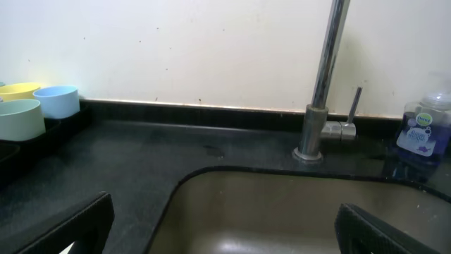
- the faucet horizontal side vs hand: Right.
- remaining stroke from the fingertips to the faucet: 289mm.
